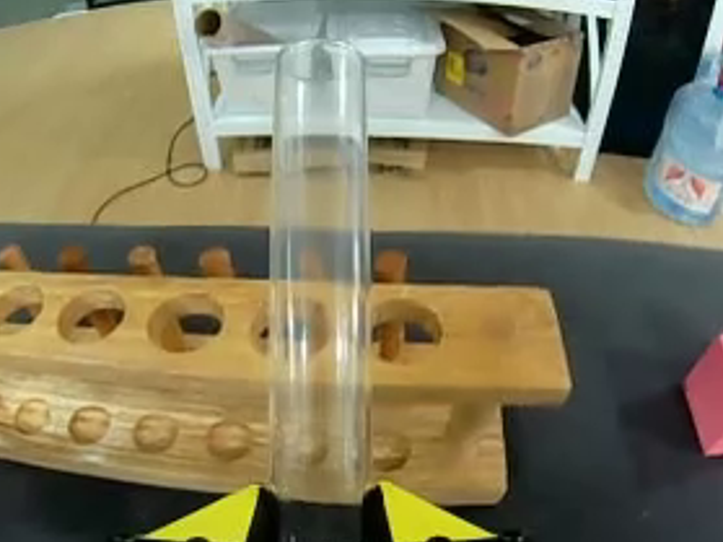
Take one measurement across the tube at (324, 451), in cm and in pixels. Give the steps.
True size ~ 1.9 cm
Edges: (270, 451), (366, 451)
Size in pixels = 366 - 270 = 96 px
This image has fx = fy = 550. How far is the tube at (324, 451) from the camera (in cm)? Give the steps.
Distance from the camera = focal length * true size / size in pixels = 550 * 1.9 / 96 = 10.9 cm
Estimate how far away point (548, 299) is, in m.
0.150
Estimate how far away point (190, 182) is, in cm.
160.8
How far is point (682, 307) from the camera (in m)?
0.257
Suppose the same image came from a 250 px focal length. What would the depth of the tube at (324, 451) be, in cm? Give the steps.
Distance from the camera = focal length * true size / size in pixels = 250 * 1.9 / 96 = 4.9 cm
